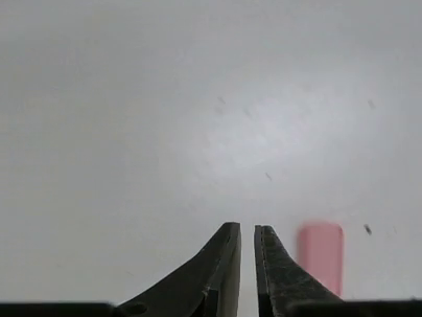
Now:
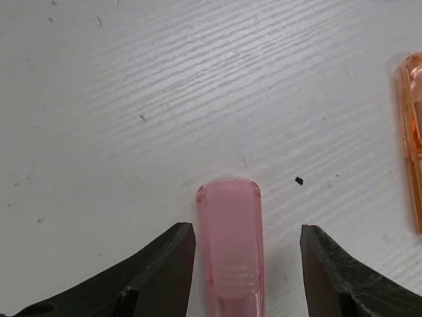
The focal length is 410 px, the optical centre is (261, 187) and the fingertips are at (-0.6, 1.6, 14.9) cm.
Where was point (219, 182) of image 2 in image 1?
[315, 223]
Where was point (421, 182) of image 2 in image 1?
out of view
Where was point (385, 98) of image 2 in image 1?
out of view
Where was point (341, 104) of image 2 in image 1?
[400, 180]
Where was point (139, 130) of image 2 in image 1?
[265, 182]
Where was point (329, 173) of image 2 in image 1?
[389, 226]
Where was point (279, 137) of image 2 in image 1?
[356, 198]
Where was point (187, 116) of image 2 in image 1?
[298, 177]
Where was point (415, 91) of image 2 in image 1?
out of view
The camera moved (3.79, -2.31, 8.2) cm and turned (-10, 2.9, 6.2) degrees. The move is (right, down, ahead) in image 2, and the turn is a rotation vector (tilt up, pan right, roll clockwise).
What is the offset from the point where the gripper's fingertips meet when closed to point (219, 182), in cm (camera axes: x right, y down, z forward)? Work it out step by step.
Match in image 1: (315, 223)
Lens distortion: small
Corrected for the turn = (315, 223) rotated by (10, -2.9, -6.2) degrees = (294, 146)
Disparity in x = 294 - 219 = 75 px
Pixels from centre = 294 - 261 = 33 px
Depth = (focal length * move right - pixels from centre * move ahead) / disparity = (410 * 3.79 - 33 * 8.2) / 75 = (1553.9 - 270.6) / 75 = 1283.3 / 75 = 17.1 cm
Right of the camera = (x - centre x) * depth / focal length = (219 - 261) * 17.1 / 410 = -1.8 cm
Down from the camera = (y - centre y) * depth / focal length = (182 - 187) * 17.1 / 410 = -0.2 cm
From the fingertips = (right, down, depth) - fingertips = (-1.8, -0.2, 17.1) - (-0.6, 1.6, 14.9) = (-1.2, -1.8, 2.2) cm
Between the fingers? no
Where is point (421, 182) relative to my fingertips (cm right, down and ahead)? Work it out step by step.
Match in image 1: out of view, so can't triangulate
Estimated depth: about 18.2 cm
Right of the camera = (x - centre x) * depth / focal length = (421 - 261) * 18.2 / 410 = 7.1 cm
Down from the camera = (y - centre y) * depth / focal length = (182 - 187) * 18.2 / 410 = -0.2 cm
From the fingertips = (right, down, depth) - fingertips = (7.1, -0.2, 18.2) - (-0.6, 1.6, 14.9) = (7.7, -1.8, 3.3) cm
Between the fingers? no
